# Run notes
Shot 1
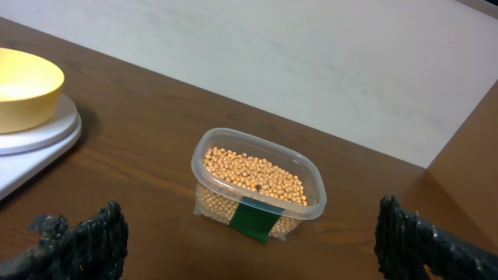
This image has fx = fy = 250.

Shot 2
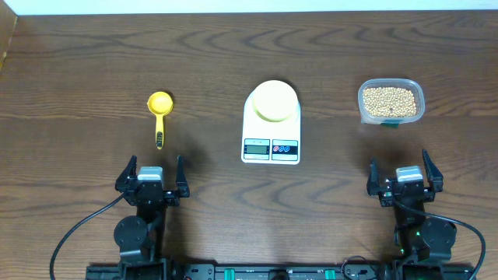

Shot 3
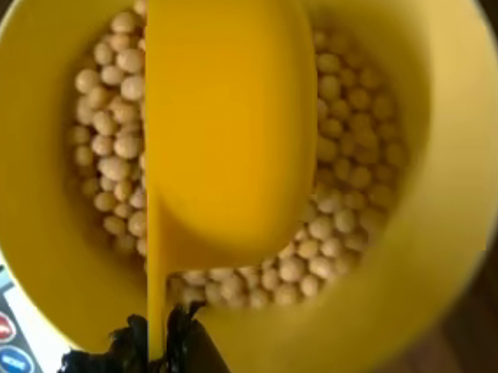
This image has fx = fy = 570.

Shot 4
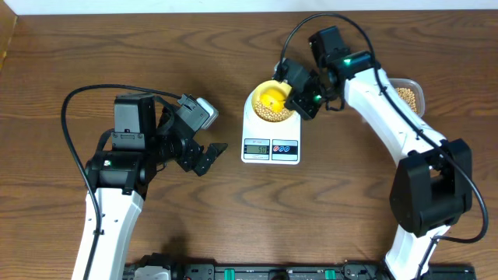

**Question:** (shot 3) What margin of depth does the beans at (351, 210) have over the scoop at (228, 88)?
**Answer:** My estimate is 7.1 cm.

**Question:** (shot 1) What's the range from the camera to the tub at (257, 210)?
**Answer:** 27.2 cm.

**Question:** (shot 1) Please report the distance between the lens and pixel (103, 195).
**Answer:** 27.8 cm, roughly.

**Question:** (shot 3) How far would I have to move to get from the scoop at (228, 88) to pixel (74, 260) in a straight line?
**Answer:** Estimated: 7.9 cm.

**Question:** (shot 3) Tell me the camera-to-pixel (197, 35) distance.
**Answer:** 9.3 cm, roughly.

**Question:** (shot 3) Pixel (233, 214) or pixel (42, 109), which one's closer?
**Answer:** Should be pixel (233, 214).

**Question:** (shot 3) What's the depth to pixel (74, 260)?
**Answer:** Estimated at 14.7 cm.

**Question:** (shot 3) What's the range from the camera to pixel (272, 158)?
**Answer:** Roughly 9.5 cm.

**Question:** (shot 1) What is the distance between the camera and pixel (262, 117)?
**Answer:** Roughly 58.8 cm from the viewpoint.

